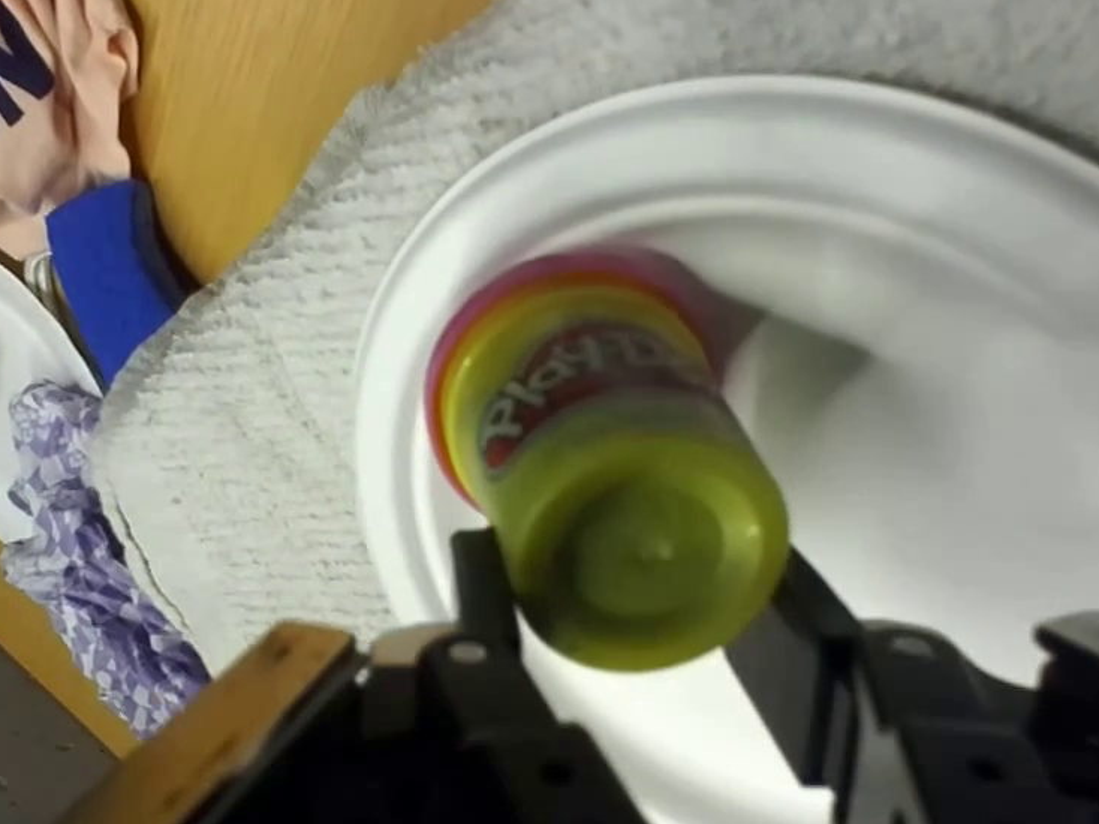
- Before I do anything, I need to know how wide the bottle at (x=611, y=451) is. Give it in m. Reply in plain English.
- The breadth of the bottle at (x=611, y=451) is about 0.035 m.
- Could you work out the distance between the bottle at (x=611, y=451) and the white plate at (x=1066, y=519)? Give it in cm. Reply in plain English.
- The actual distance between the bottle at (x=611, y=451) and the white plate at (x=1066, y=519) is close to 8.1 cm.
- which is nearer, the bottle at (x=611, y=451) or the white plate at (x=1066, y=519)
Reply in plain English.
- Between the bottle at (x=611, y=451) and the white plate at (x=1066, y=519), the one more in the foreground is the bottle.
